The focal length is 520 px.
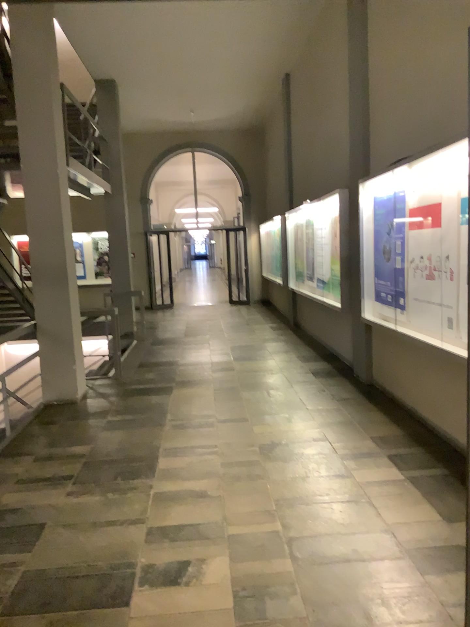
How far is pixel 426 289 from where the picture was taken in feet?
13.5

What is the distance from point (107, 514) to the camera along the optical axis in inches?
123

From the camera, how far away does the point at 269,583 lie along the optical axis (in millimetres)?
2432

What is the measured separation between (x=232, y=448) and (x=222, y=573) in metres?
1.58

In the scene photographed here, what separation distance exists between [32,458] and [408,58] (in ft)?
14.8

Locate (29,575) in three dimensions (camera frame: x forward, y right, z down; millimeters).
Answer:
(2539, -1001, 1315)

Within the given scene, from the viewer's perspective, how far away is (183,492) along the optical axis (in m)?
3.38

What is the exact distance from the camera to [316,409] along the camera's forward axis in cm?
488

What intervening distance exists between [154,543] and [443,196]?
3054 mm

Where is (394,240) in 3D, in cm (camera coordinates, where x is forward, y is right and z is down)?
(478, 148, -61)

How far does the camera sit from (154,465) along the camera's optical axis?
12.5 ft

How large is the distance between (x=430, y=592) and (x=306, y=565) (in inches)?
22.5

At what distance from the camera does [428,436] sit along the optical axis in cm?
415

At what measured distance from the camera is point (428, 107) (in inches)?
159

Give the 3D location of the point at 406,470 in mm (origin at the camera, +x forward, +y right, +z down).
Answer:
(3557, 1182, 1121)

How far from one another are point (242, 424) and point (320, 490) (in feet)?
4.57

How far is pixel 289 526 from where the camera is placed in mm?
2900

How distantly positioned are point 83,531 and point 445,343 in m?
2.68
